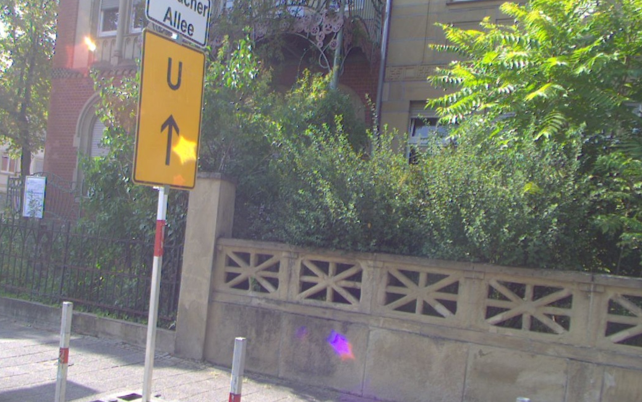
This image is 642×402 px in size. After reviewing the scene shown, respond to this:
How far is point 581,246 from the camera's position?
582 cm

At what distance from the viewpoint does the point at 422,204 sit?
6091mm

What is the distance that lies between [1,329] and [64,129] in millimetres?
9337

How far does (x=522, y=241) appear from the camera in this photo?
5729mm

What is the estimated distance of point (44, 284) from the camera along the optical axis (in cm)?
891

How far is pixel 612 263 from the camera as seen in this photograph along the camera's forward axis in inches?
232

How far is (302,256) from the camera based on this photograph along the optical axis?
6.39m

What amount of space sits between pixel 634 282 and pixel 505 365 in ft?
5.54

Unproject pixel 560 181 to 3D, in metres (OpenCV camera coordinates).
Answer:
(2.16, -0.15, 6.02)

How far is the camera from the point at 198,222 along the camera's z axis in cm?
681

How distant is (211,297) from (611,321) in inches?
152

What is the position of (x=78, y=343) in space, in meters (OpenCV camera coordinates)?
(-2.87, 1.61, 6.81)

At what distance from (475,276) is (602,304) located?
1.00m

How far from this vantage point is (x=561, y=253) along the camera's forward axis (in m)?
5.97

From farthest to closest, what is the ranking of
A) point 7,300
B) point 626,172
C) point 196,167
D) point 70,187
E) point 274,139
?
point 70,187 > point 7,300 > point 274,139 > point 626,172 > point 196,167

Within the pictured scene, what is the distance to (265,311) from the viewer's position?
645 cm

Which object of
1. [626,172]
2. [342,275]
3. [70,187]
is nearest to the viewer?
[626,172]

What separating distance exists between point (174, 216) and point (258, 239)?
105 centimetres

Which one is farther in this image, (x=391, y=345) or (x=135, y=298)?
(x=135, y=298)

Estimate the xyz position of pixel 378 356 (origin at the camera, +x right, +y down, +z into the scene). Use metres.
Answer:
(0.54, 1.44, 5.91)

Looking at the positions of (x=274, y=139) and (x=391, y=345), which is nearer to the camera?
(x=391, y=345)

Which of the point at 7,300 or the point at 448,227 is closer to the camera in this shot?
the point at 448,227

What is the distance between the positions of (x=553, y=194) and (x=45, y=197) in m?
11.0
